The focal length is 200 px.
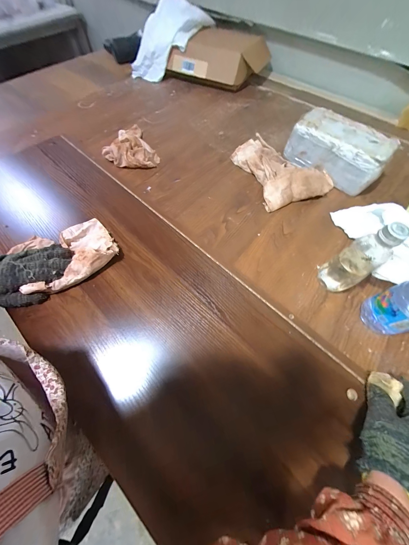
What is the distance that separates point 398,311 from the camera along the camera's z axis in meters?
0.313

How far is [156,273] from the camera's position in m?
0.399

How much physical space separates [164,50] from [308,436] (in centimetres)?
137.9

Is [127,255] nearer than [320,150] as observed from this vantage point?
Yes

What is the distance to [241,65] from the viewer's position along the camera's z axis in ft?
2.546

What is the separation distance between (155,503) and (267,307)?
1.062 ft

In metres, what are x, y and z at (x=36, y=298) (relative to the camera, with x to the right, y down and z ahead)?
(-0.296, 0.045, 0.355)

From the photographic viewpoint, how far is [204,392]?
34.3cm

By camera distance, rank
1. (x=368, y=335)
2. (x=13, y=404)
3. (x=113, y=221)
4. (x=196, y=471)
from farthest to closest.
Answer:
(x=113, y=221) > (x=368, y=335) > (x=196, y=471) > (x=13, y=404)

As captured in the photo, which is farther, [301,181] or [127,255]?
[301,181]

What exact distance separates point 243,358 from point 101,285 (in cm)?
29.1

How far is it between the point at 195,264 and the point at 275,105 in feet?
2.532

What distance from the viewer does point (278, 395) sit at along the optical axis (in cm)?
32.4

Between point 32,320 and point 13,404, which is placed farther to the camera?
point 32,320

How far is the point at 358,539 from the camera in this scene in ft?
0.560

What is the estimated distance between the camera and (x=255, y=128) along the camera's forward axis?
684 millimetres

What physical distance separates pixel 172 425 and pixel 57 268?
1.115 feet

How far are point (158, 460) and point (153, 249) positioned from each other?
0.352 m

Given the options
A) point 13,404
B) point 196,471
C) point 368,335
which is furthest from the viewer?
point 368,335

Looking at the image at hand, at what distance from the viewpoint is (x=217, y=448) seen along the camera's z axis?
303 mm

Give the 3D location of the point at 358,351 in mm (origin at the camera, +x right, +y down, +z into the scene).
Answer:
(273, 139, 356)

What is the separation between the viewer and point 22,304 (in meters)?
0.350

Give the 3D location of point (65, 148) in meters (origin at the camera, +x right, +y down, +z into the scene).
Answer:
(-0.388, -0.347, 0.561)
